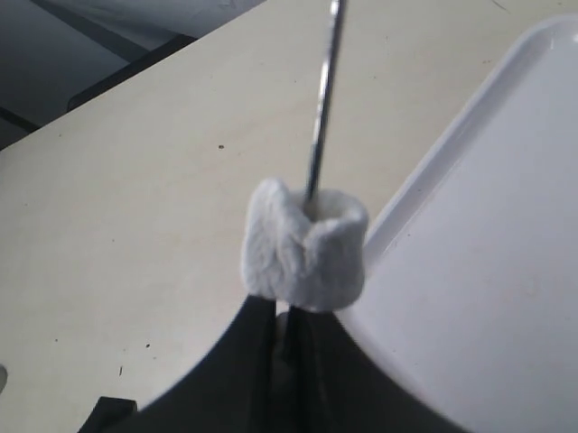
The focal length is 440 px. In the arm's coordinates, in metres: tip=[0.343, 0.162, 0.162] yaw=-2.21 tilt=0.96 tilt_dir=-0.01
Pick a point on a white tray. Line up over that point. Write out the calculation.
White tray: at (466, 308)
Where the gripper would land: (485, 346)
Gap right in the picture: about -0.008 m
Gap up in the picture: about 0.021 m
Picture right, in the arm's axes = (cos(yaw), sin(yaw)) = (cos(-2.21), sin(-2.21)) = (-0.597, -0.803)
Picture up, in the arm's axes = (-sin(yaw), cos(yaw)) = (0.803, -0.597)
Move = gap right * picture right + gap up * picture up = -0.008 * (-0.597, -0.803) + 0.021 * (0.803, -0.597) = (0.022, -0.006) m
New position = tip + move = (0.343, 0.162) + (0.022, -0.006) = (0.365, 0.156) m
Length of the move = sqrt(0.022^2 + (-0.006)^2) = 0.023 m
Lined up already (within 0.02 m)? 0.023 >= 0.02, so no
